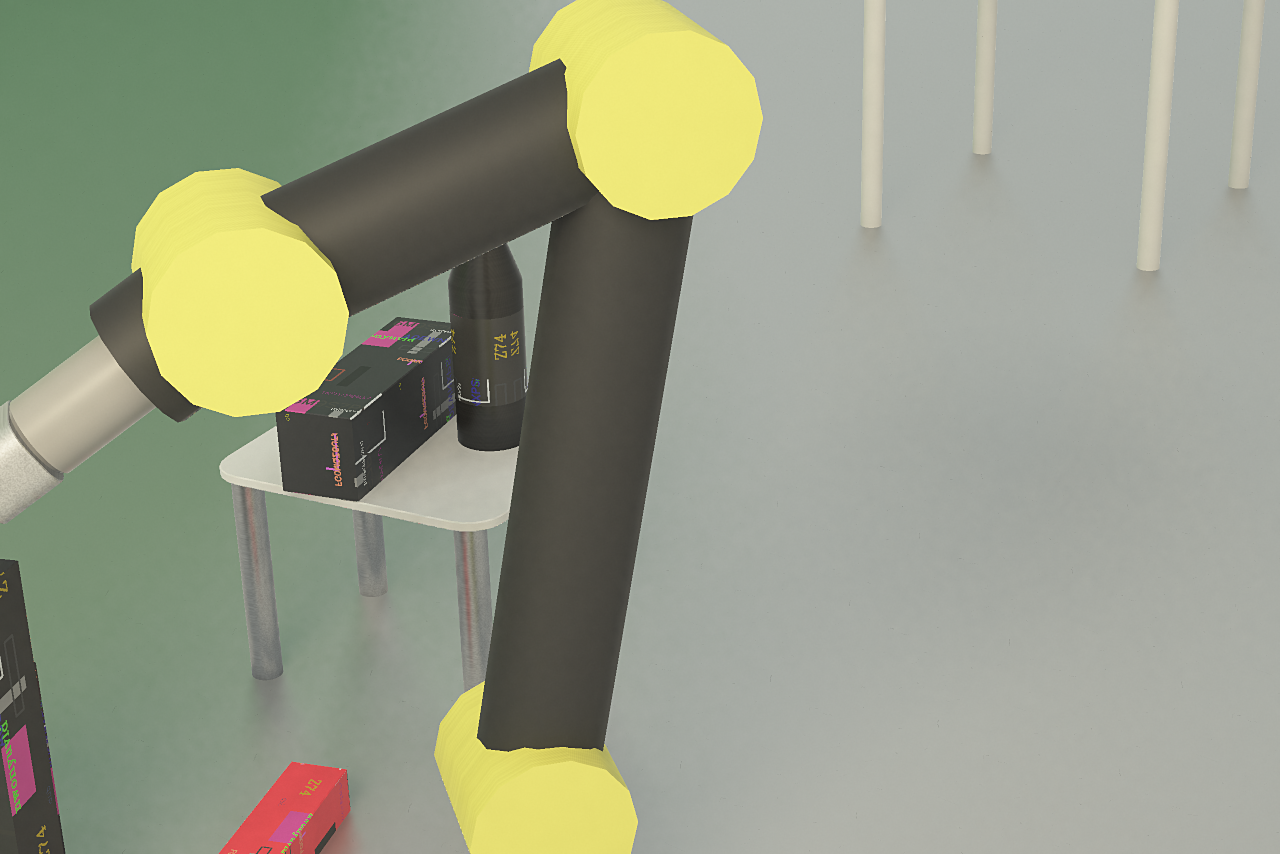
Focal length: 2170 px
Query: depth of the bottle at <488, 350>
I need it in cm. Answer in a sentence.
Result: The depth is 174 cm.
Query: Estimate the distance from the camera to the box at <369, 411>. I need it in cm. Tell me briefly.
Result: Close to 169 cm.
Query: In this picture, how far from the camera is the spot at pixel <617, 419>, in cm? Tell me briefly.
Result: Looks like 128 cm.
Query: Estimate the distance from the camera to the spot at pixel <912, 490>. I need it in cm. Tell me briefly.
Result: Looks like 214 cm.
Query: am i right that the spot at pixel <886, 497> is further from camera than the spot at pixel <463, 826>
True or false?
Result: True.
